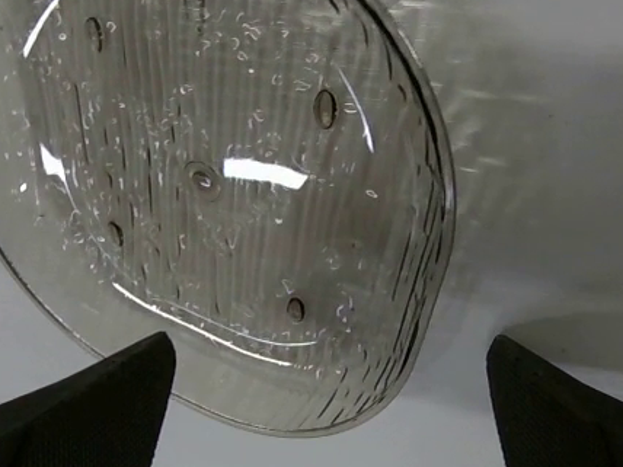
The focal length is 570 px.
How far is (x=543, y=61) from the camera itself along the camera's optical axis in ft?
0.358

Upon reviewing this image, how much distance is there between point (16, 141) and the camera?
7.52 inches

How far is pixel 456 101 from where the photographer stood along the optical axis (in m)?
0.120

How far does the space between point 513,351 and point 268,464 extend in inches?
5.25

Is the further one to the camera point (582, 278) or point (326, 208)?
point (326, 208)

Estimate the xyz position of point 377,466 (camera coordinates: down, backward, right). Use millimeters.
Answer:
(82, -194, 23)

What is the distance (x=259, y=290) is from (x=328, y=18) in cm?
8.3

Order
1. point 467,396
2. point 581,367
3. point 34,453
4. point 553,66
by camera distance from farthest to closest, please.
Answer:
1. point 467,396
2. point 581,367
3. point 553,66
4. point 34,453

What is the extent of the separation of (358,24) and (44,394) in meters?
0.095

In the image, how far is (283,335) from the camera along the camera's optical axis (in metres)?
0.181

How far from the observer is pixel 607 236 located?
119 millimetres

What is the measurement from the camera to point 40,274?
0.738 ft

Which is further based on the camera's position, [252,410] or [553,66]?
[252,410]

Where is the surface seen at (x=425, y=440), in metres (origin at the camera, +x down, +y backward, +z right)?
(0.066, -0.176, 0.037)

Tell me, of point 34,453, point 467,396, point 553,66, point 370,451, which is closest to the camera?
point 34,453

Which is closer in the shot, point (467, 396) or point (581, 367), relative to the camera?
point (581, 367)

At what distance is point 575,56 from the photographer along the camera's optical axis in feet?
0.349

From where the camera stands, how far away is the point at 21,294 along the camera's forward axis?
24.0 cm

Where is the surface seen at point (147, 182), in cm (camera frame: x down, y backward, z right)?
(-1.5, -17.4, -4.8)

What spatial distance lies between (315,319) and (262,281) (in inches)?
0.76

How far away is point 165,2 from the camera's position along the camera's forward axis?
14.1 cm

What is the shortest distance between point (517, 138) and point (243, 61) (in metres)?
0.066

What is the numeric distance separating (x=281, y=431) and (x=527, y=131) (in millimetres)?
142
